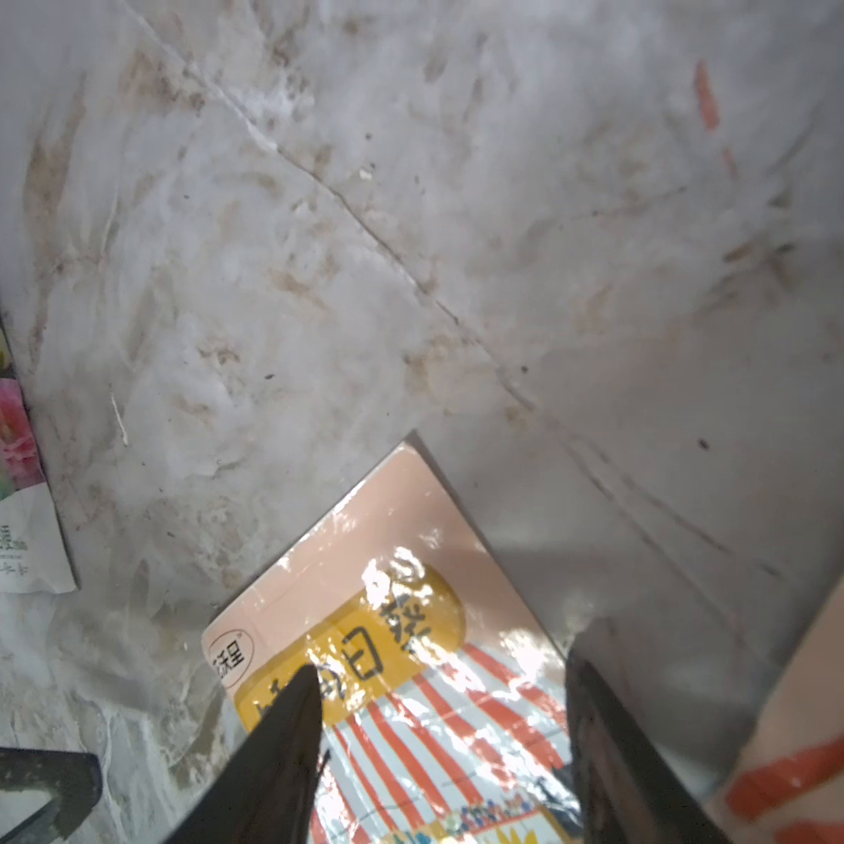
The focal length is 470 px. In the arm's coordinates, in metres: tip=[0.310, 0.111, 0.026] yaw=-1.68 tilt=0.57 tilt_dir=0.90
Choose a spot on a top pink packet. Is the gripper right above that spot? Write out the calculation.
Top pink packet: at (421, 658)
Going straight down, the gripper lands at: (475, 650)
Error right in the picture ≈ -0.014 m
Error up in the picture ≈ -0.007 m
Picture right, in the arm's axes = (cos(yaw), sin(yaw)) = (cos(-1.68), sin(-1.68)) = (-0.109, -0.994)
Picture up, in the arm's axes = (-sin(yaw), cos(yaw)) = (0.994, -0.109)
Move = error right × picture right + error up × picture up = -0.014 × (-0.109, -0.994) + (-0.007) × (0.994, -0.109) = (-0.005, 0.015) m
Goal = tip + move = (0.310, 0.111) + (-0.005, 0.015) = (0.305, 0.126) m
Length of the move = √((-0.005)² + 0.015²) = 0.016 m
Lined up (within 0.02 m)? 0.016 < 0.02, so yes
